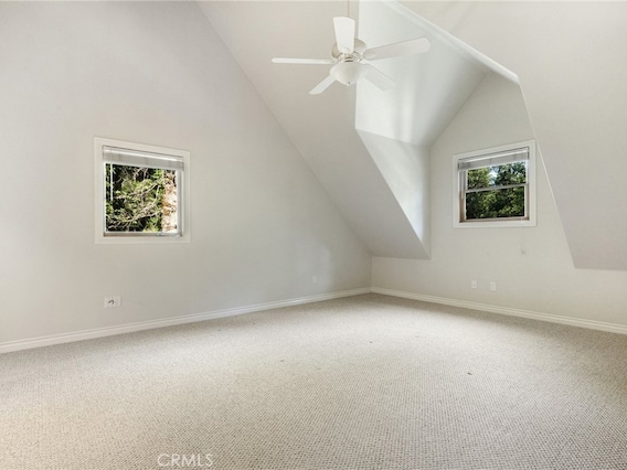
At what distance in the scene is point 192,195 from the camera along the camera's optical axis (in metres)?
4.03

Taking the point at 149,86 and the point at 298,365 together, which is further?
the point at 149,86

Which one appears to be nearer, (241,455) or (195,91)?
(241,455)

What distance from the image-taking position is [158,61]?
3.78 metres

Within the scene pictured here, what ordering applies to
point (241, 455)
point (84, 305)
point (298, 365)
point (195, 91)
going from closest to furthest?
point (241, 455) → point (298, 365) → point (84, 305) → point (195, 91)

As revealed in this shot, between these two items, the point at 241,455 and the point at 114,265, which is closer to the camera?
the point at 241,455

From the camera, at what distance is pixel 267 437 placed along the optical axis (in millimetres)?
1788

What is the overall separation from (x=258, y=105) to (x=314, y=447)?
13.2 ft

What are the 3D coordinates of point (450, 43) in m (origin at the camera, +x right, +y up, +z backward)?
(1.38, 1.93, -3.62)

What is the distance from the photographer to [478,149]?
15.2 feet

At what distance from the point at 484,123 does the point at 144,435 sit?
4.80 metres

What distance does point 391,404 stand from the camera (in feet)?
7.02

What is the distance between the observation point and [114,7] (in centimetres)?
351

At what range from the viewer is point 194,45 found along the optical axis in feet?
13.2

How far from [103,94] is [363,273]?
14.5 feet

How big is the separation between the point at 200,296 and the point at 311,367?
1.94 meters

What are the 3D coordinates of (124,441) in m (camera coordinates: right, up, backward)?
(-0.94, -1.03, -1.73)

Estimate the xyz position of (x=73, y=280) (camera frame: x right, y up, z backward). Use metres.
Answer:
(-2.27, -0.43, -3.29)

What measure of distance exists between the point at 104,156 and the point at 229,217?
1473 millimetres

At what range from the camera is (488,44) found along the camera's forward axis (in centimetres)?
262

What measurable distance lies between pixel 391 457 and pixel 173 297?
2995 millimetres

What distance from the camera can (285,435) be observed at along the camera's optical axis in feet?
5.94

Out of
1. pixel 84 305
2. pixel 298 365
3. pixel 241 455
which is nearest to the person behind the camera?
pixel 241 455
